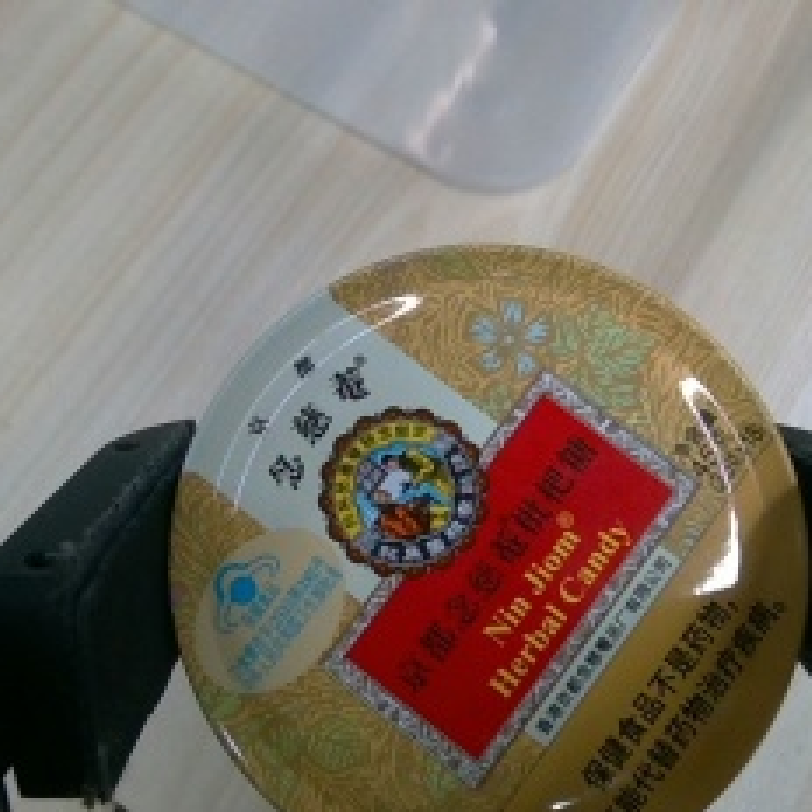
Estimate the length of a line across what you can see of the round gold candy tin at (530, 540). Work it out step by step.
True size: about 6.7 cm
Opposite edges: (176, 546), (802, 537)
Size in the image = sqrt((802 - 176)^2 + (546 - 537)^2) = 626 px
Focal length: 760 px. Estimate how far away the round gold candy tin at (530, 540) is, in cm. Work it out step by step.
Distance from the camera = focal length * true size / size in the image = 760 * 6.7 / 626 = 8.1 cm
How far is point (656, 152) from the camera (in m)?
0.213
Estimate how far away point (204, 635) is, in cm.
8.0
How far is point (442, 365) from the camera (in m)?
0.080
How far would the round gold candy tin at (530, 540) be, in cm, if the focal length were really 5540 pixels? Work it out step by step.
Distance from the camera = focal length * true size / size in the image = 5540 * 6.7 / 626 = 59.3 cm
